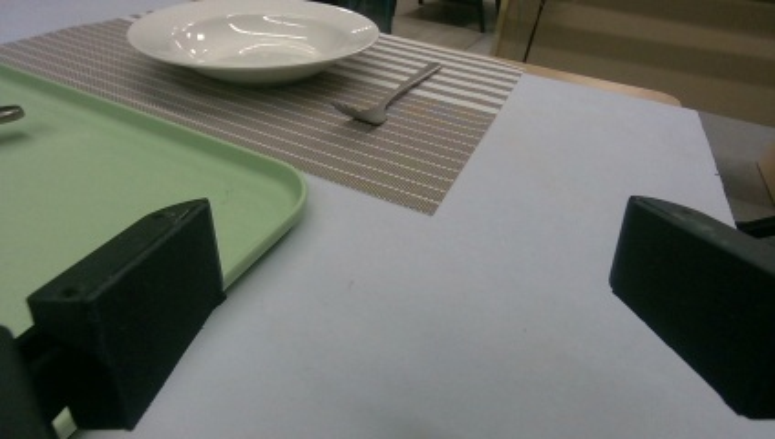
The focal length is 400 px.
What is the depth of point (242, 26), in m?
0.410
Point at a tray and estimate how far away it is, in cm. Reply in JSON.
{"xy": [101, 163], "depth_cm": 23.6}
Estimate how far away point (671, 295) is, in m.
0.075
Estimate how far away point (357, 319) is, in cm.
16.8
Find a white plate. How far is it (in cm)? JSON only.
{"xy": [249, 41], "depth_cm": 40.4}
